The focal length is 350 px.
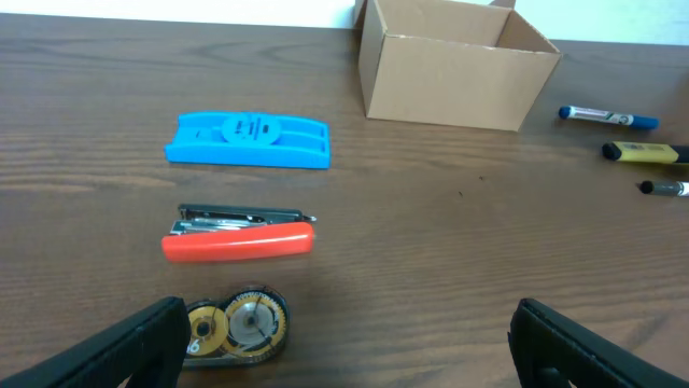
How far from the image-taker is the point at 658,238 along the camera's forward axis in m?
0.327

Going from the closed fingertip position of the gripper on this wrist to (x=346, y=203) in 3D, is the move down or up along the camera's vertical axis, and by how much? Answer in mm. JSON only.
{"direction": "up", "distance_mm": 26}

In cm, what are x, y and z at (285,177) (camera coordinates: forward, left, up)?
(31.7, 5.6, 1.6)

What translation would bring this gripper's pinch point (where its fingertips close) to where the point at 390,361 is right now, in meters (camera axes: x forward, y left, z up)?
(0.120, -0.028, -0.069)

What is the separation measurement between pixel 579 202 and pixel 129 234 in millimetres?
405

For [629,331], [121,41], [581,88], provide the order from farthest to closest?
[581,88]
[121,41]
[629,331]

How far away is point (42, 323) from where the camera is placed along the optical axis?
0.669 feet

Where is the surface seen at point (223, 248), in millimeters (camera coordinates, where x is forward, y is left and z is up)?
(239, 85, -37)

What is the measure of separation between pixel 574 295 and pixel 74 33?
0.636m

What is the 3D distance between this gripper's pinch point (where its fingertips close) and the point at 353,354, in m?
0.137

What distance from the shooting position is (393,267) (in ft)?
0.867

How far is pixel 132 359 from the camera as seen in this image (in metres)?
0.074

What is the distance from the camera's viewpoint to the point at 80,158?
0.299 metres

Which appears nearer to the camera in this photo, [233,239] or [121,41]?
[233,239]

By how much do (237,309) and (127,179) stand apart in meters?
0.163

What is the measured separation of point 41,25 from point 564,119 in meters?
0.707

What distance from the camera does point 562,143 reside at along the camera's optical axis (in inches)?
16.66

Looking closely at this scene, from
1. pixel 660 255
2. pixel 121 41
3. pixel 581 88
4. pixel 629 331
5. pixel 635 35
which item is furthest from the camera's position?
pixel 635 35

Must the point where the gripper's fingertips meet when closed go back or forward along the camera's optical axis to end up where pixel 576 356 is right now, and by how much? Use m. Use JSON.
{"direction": "back", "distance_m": 0.026}

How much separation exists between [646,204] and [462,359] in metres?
0.293

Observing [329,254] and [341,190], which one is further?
[341,190]

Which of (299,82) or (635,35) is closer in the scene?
(299,82)

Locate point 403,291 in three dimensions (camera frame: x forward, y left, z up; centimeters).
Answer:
(25.1, -4.0, -6.9)

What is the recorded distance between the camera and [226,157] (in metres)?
0.312

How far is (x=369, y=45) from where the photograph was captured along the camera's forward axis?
39.9cm

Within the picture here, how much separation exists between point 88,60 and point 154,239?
11.85 inches

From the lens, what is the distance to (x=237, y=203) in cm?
28.9
